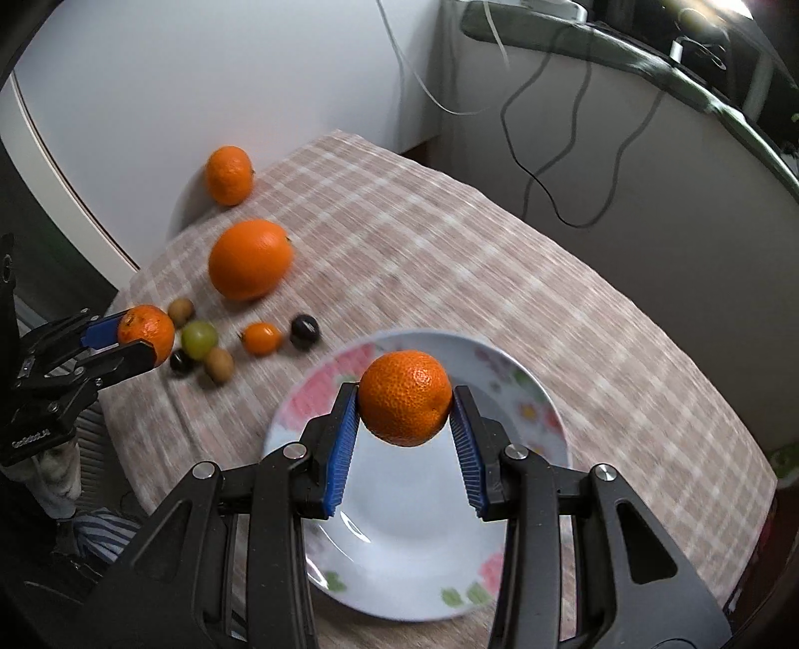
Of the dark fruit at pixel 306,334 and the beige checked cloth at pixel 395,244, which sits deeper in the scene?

the beige checked cloth

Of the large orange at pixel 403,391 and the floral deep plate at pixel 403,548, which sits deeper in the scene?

the floral deep plate

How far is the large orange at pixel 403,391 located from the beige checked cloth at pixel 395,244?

18.7 cm

